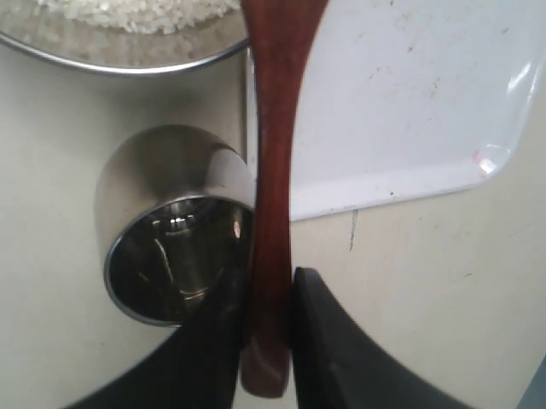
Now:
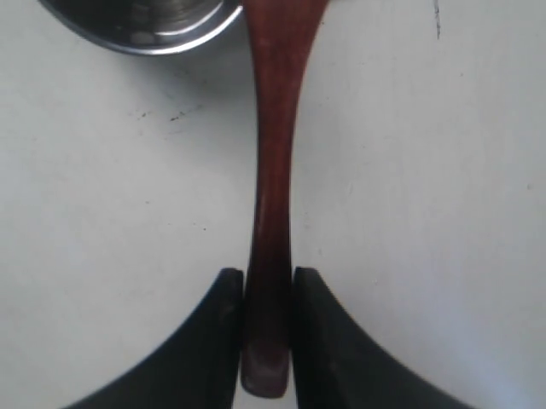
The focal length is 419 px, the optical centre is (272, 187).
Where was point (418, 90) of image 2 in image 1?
[330, 281]
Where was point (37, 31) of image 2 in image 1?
[57, 228]
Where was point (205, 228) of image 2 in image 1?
hidden
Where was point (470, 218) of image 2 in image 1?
hidden
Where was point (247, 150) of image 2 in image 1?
hidden
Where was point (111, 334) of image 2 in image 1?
out of view
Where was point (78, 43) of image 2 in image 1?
[88, 238]
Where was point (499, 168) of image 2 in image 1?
[374, 330]
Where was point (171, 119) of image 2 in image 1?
hidden
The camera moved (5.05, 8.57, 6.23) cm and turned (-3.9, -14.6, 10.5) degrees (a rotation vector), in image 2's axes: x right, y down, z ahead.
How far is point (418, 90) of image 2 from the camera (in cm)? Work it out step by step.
Match in image 1: (330, 281)
Lens distortion: small
Corrected for the turn = (330, 281) rotated by (3.9, 14.6, -10.5) degrees = (458, 234)
Parallax in y = 234 - 90 = 144 px
Pixels from centre = 234 - 187 = 47 px
Depth = (focal length · move down - pixels from centre · move ahead) / parallax = (419 · 8.57 - 47 · 6.23) / 144 = (3590.83 - 292.81) / 144 = 3298.02 / 144 = 22.9 cm
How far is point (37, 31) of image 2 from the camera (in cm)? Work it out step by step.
Match in image 1: (57, 228)
Lens distortion: small
Corrected for the turn = (57, 228) rotated by (3.9, 14.6, -10.5) degrees = (186, 223)
Parallax in y = 223 - 31 = 192 px
Pixels from centre = 223 - 187 = 36 px
Depth = (focal length · move down - pixels from centre · move ahead) / parallax = (419 · 8.57 - 36 · 6.23) / 192 = (3590.83 - 224.28) / 192 = 3366.55 / 192 = 17.5 cm
